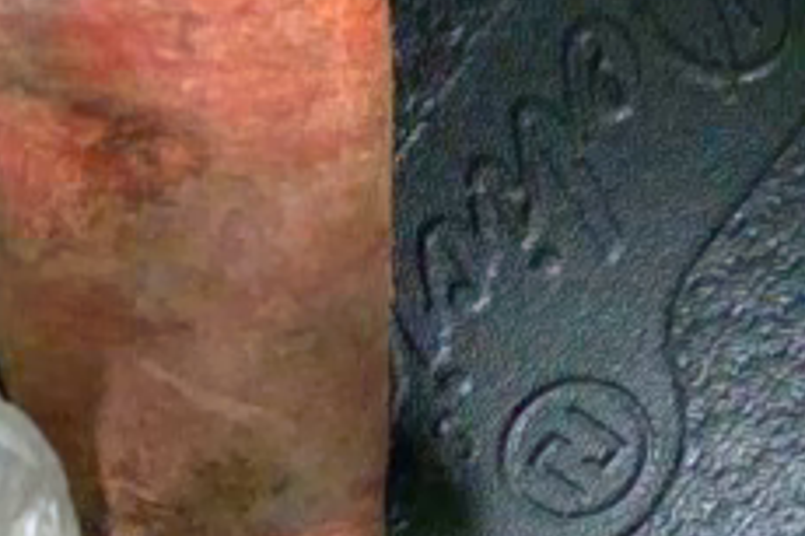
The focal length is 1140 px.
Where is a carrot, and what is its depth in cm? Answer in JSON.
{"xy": [169, 15], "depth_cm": 6.4}
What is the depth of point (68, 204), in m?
0.068
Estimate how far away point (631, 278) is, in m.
0.102
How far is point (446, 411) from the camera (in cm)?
10.4
